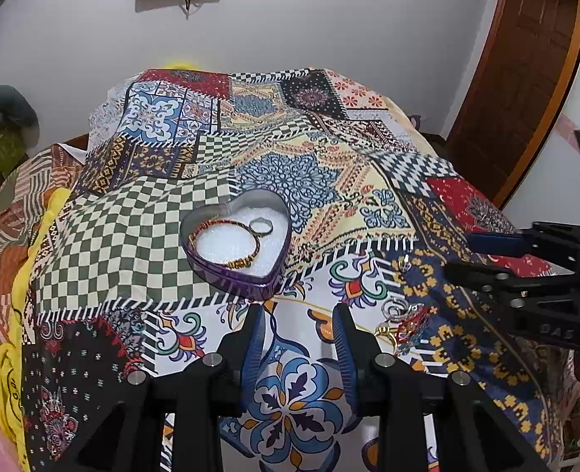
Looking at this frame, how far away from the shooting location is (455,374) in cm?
6.2

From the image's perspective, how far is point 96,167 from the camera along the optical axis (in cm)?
34.4

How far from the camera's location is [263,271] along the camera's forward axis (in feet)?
0.636

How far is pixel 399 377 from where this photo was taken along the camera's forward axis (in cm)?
6.6

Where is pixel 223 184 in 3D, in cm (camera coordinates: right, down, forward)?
(-7.6, -5.9, 28.3)

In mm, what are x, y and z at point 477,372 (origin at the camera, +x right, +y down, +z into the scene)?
(126, 91, 121)

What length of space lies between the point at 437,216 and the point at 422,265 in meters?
0.107

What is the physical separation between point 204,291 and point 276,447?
0.139m

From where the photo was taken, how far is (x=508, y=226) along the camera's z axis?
0.287m

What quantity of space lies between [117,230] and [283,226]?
170mm

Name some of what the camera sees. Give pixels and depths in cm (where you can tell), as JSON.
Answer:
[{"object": "patchwork bedspread", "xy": [140, 237], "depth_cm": 23.1}, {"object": "red-and-gold beaded bangle", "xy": [228, 245]}, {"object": "small silver ring", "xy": [262, 227]}, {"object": "brown wooden door", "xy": [521, 81]}]

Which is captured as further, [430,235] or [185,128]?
[185,128]

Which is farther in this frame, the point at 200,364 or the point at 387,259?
the point at 387,259

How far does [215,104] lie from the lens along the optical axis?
1.677ft

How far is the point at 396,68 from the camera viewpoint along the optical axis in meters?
1.334

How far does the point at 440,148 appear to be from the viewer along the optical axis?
6.155 ft

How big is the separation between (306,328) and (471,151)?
7.012 feet

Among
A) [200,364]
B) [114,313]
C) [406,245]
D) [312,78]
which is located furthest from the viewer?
[312,78]
